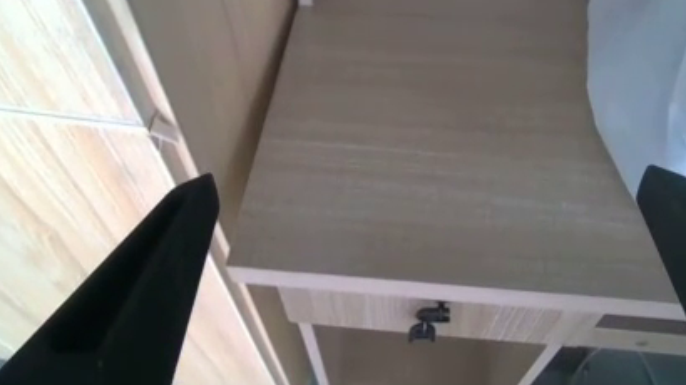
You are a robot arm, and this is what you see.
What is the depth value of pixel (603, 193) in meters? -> 0.447 meters
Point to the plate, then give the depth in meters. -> This image doesn't seem to have a plate in it.
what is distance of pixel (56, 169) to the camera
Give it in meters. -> 0.425 meters
